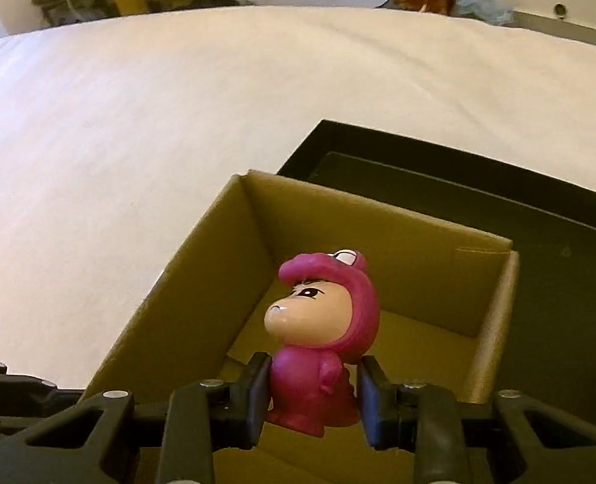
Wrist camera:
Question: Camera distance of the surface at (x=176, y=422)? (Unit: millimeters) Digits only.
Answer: 75

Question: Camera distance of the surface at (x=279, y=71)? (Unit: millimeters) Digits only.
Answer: 455

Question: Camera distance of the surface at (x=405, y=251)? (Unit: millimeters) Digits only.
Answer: 218

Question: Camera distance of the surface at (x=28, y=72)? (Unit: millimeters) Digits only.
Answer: 656

